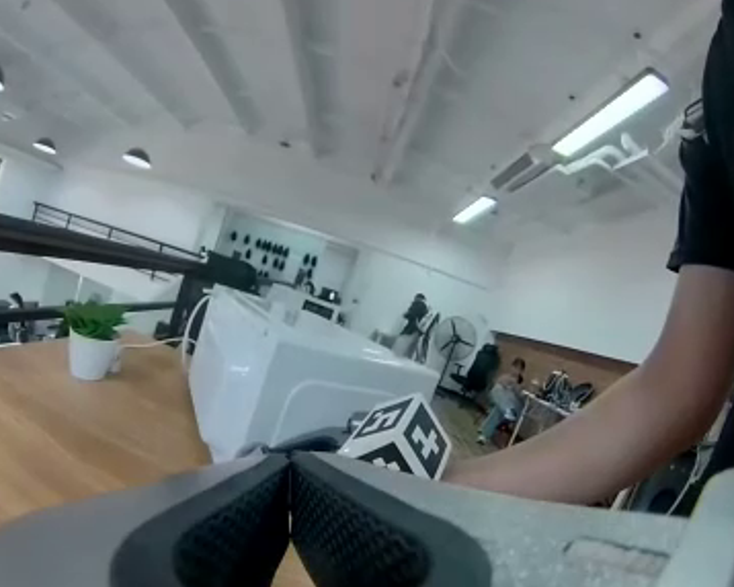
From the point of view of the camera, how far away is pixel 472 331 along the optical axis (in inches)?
215.43

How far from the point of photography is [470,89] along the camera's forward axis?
2.94 meters

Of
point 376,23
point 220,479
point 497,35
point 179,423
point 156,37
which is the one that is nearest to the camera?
point 220,479

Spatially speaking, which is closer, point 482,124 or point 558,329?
point 482,124

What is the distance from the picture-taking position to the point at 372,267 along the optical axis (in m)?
5.53

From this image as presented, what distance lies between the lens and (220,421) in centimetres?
34.8

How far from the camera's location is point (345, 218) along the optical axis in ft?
17.92

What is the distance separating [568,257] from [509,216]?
3.873ft

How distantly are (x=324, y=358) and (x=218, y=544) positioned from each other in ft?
1.06

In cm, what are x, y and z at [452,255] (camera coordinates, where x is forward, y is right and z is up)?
(561.2, 152.4, 67.0)

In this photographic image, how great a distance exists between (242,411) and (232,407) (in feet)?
0.07

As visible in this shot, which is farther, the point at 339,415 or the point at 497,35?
the point at 497,35

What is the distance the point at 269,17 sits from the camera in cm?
260.3

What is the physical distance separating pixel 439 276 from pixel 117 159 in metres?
6.85

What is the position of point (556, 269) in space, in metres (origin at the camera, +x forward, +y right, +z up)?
(4.380, 2.766, 0.336)

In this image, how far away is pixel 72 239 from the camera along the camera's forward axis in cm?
60.1

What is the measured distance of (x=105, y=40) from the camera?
252.0 cm

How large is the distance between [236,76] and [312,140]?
157.5 cm

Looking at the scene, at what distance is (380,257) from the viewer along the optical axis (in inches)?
217.76

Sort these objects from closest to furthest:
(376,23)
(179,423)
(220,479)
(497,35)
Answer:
(220,479)
(179,423)
(497,35)
(376,23)

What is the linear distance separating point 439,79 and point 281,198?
3405 millimetres

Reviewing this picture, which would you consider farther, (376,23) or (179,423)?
(376,23)

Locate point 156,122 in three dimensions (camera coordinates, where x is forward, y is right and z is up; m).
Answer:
(4.907, -4.117, 3.614)
